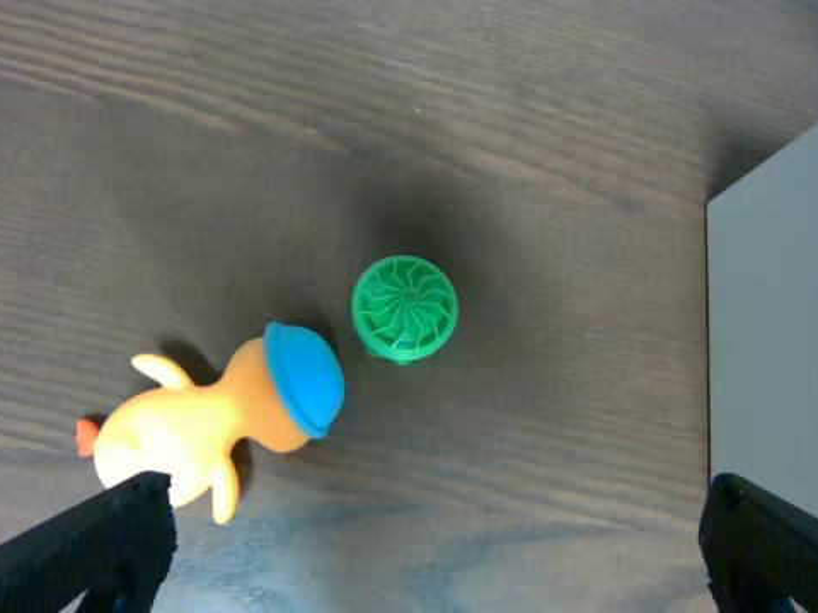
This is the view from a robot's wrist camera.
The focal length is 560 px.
Operator: By how much, and which way, is the green round toy at <404, 312> off to the side of the gripper, in inches?
Robot: left by 0.4 inches
Operator: The yellow-orange duck toy at <171, 433> within 10 inches of the fingers' ends?
Robot: yes
Operator: Is the blue cap at <302, 363> further left than the gripper is?
Robot: yes
Operator: Forward distance along the tool axis, fingertips to the blue cap at <302, 363>, in inches?
Robot: roughly 5.0 inches
Operator: if the hand moves 3 inches straight ahead, does it still fall short of the green round toy at <404, 312>
Robot: yes
